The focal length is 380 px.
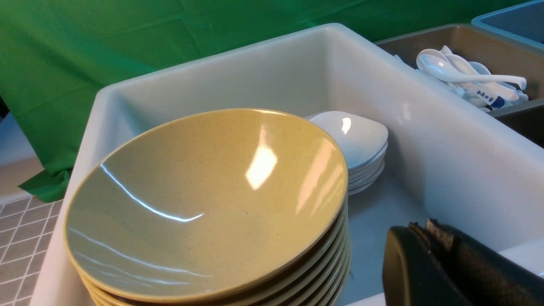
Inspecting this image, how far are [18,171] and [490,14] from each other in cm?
95.5

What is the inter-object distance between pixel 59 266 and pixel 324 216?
0.697 ft

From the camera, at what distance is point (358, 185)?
0.481 m

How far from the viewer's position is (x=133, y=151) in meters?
0.367

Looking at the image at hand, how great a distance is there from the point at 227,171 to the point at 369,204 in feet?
0.665

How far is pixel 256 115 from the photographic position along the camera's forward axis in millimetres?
391

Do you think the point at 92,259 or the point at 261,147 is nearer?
the point at 92,259

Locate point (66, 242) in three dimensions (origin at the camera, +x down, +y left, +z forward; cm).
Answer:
(5.8, 14.3, 26.7)

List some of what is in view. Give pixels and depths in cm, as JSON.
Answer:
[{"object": "green cloth backdrop", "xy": [127, 51], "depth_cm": 66.4}]

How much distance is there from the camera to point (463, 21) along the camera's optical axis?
74.5cm

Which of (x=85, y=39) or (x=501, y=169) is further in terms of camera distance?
(x=85, y=39)

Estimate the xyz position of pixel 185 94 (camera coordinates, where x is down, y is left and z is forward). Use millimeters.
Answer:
(-102, 142, 617)

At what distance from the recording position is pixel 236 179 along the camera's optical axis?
394mm

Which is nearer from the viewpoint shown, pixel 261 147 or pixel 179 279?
pixel 179 279

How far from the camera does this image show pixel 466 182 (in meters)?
0.377

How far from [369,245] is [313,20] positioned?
0.432m

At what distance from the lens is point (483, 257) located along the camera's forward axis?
0.315 feet

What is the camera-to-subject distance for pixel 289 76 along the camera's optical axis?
25.11 inches
